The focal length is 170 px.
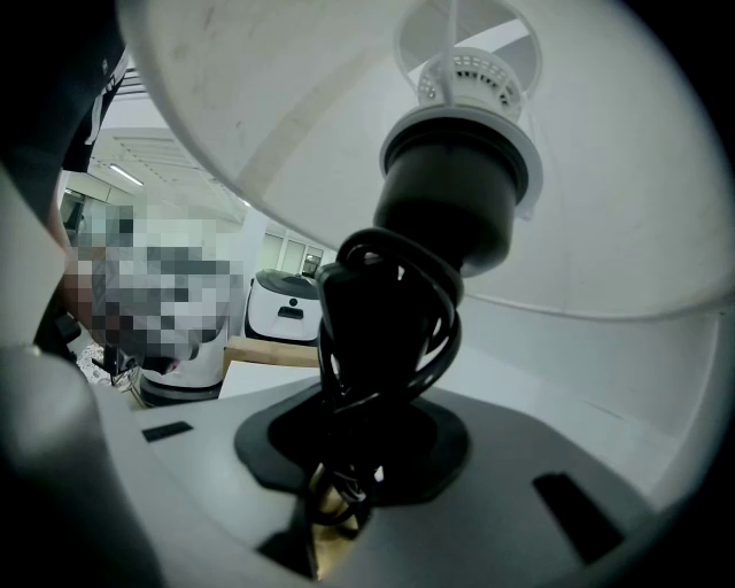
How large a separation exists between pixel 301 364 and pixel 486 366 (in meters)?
0.815

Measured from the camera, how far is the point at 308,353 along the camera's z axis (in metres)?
0.921

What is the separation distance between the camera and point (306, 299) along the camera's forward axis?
108.0 centimetres

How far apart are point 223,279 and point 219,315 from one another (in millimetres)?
223

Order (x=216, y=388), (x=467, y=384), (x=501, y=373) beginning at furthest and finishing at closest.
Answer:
(x=216, y=388) → (x=467, y=384) → (x=501, y=373)

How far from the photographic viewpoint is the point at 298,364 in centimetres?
82.6

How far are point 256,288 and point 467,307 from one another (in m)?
1.145

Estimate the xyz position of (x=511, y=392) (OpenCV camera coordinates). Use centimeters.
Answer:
(34.6, 24.1, 30.9)

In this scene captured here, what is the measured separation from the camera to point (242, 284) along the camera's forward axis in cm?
131.1

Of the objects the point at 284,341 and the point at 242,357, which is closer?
the point at 242,357

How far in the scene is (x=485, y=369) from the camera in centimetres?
38.8

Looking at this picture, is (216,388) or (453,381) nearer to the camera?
(453,381)

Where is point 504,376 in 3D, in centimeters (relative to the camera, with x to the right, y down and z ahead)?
(34.0, 20.9, 33.7)

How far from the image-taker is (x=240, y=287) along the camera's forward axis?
4.201 feet

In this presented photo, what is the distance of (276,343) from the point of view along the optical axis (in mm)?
902

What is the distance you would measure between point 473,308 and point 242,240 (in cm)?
188.2

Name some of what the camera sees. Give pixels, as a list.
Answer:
- black cord [449,338]

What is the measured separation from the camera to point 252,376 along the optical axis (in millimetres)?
458
